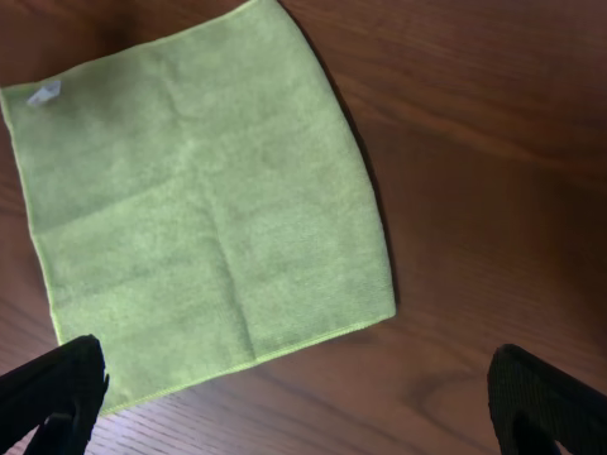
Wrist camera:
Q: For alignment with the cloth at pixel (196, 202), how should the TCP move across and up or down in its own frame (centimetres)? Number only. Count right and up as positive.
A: -8, -6
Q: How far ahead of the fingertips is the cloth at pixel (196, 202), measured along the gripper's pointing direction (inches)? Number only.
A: 10
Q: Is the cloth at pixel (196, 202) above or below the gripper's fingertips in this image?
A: above
